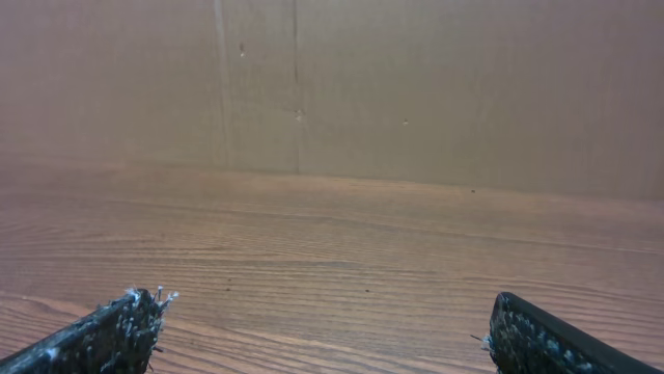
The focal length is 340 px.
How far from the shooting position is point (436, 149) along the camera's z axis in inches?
23.35

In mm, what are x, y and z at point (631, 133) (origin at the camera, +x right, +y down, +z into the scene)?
(479, -82, 528)

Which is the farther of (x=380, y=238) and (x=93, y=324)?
(x=380, y=238)

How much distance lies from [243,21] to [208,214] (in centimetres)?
33.2

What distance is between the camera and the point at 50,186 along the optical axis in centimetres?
61.1

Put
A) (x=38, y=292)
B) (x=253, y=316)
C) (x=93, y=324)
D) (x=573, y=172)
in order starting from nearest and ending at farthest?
(x=93, y=324) < (x=253, y=316) < (x=38, y=292) < (x=573, y=172)

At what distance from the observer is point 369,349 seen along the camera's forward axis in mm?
300

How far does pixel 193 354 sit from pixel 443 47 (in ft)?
1.74

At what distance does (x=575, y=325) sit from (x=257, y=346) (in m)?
0.30

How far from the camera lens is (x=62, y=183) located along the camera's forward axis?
625mm

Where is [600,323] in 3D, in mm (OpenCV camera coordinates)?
(264, 135, 325)

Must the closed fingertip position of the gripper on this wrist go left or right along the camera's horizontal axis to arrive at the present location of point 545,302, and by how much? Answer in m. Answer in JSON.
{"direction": "right", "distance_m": 0.226}

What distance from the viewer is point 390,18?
20.86 inches

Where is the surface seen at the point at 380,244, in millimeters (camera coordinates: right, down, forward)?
(67, 78, 444)

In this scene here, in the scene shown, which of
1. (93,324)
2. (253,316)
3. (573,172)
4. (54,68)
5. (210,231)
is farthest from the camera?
(54,68)

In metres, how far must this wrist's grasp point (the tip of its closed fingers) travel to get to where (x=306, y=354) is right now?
0.23

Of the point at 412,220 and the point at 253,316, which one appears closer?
the point at 253,316

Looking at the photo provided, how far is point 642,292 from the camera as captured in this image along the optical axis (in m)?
0.36

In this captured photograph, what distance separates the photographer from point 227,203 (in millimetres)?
553

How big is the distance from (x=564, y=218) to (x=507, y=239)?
0.12 meters

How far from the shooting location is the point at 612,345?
0.30m

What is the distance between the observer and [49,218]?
1.661 ft

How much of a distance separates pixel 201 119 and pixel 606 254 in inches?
26.75

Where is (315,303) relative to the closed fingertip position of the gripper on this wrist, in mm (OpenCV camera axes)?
(-13, 88, 255)

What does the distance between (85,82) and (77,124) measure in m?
0.10

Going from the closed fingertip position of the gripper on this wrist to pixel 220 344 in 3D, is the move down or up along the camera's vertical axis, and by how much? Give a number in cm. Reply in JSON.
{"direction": "down", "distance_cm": 11.0}

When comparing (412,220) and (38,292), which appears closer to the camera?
(38,292)
